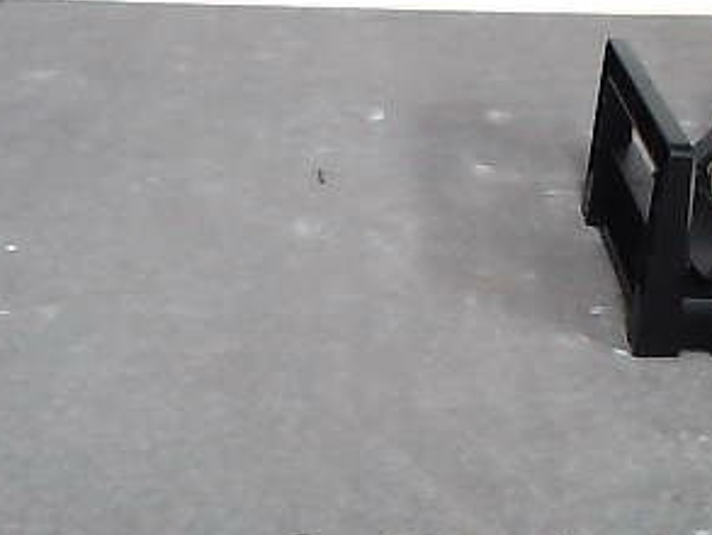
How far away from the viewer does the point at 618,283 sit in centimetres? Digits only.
43.8

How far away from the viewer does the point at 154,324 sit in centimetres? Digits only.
40.2

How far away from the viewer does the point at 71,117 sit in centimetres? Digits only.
57.5

